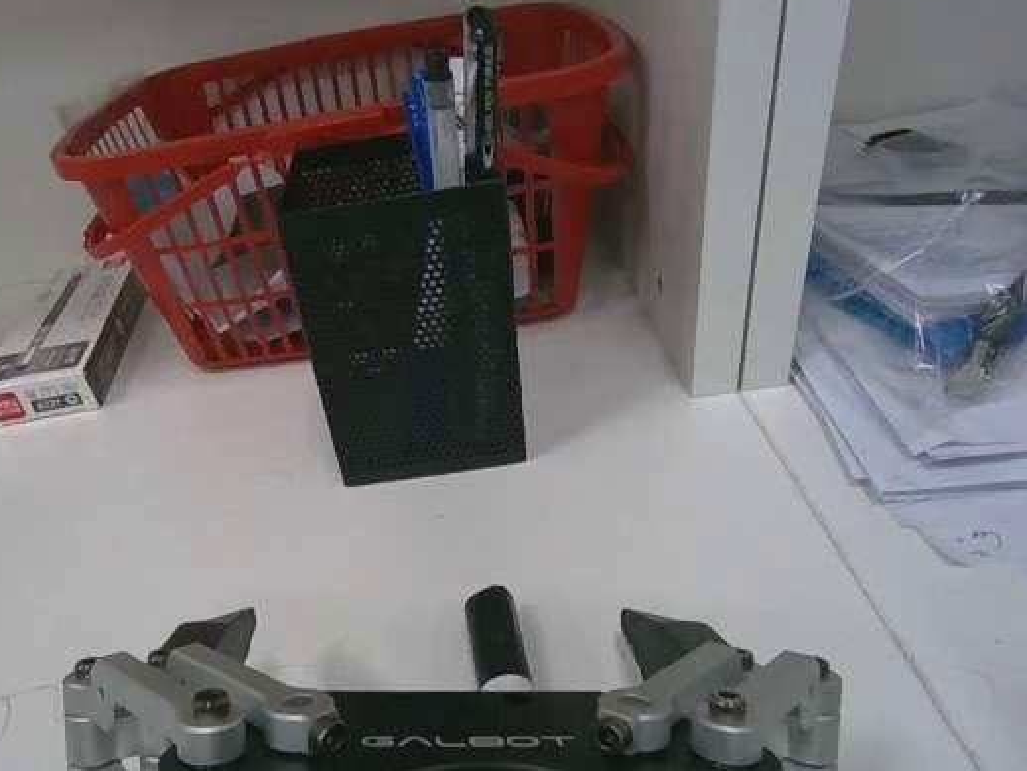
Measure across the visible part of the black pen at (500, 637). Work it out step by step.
Actual size ≈ 1.5 cm
Endpoints: (469, 642), (522, 634)
Apparent size = √((522 - 469)² + (642 - 634)²) = 54 px
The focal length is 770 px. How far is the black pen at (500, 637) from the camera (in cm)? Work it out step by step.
Distance = focal length × actual size / apparent size = 770 × 1.5 / 54 = 21.4 cm
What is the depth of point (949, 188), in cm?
27.5
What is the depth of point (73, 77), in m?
0.455
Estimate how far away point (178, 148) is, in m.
0.299
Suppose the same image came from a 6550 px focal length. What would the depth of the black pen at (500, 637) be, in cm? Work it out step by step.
Distance = focal length × actual size / apparent size = 6550 × 1.5 / 54 = 181.9 cm
